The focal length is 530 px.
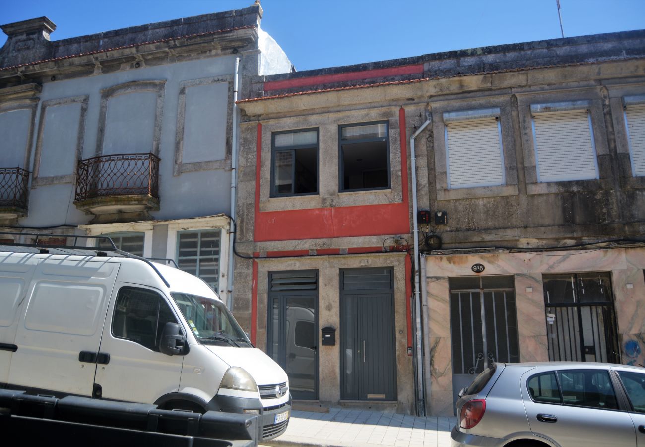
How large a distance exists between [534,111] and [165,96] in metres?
8.82

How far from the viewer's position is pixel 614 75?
1088 cm

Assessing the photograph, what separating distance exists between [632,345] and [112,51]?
13.8 metres

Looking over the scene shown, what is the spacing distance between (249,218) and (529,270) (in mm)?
6077

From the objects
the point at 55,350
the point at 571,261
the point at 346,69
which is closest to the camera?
the point at 55,350

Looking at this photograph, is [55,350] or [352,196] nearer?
[55,350]

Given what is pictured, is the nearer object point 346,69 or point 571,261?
point 571,261

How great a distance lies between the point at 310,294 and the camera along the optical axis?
11453 mm

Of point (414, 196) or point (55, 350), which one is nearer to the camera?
point (55, 350)

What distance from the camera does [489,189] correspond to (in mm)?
10945

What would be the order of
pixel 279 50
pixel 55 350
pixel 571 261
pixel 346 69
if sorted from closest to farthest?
1. pixel 55 350
2. pixel 571 261
3. pixel 346 69
4. pixel 279 50

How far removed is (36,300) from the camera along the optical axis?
23.0 ft

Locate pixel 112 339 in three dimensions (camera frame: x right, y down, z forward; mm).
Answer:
(-2597, 1441, 6539)

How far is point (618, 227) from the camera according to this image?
405 inches

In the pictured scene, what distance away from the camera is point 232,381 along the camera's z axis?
612cm

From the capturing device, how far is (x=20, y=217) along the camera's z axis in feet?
45.7

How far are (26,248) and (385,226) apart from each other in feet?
22.7

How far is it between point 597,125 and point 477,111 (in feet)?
7.89

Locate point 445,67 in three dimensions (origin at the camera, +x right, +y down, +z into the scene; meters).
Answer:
(2.75, -3.47, 11.77)

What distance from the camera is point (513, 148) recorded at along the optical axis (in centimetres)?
1107

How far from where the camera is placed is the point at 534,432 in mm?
5289

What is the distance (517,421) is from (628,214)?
6.73m

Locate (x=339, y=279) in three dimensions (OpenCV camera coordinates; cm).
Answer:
(35, 120, 1122)
